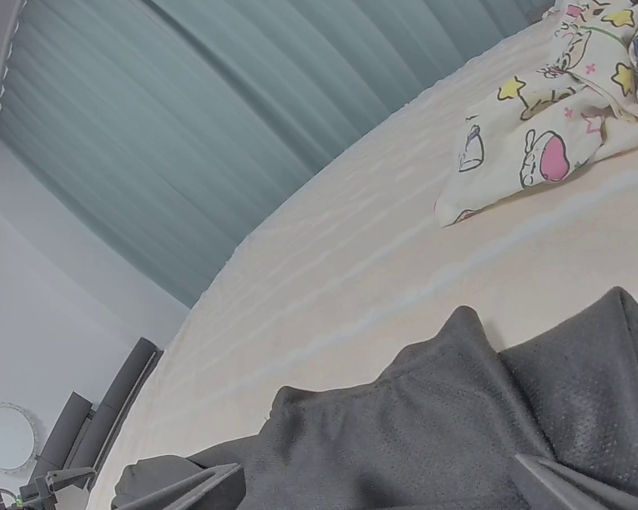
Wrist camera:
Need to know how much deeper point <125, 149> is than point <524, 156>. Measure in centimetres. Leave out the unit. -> 156.7
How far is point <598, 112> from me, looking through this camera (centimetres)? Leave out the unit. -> 12.9
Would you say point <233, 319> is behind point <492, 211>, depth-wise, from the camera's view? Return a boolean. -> true
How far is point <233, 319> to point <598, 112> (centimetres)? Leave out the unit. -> 52.8
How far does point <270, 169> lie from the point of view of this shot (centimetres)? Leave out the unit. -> 164.2
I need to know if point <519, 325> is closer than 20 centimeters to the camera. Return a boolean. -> true
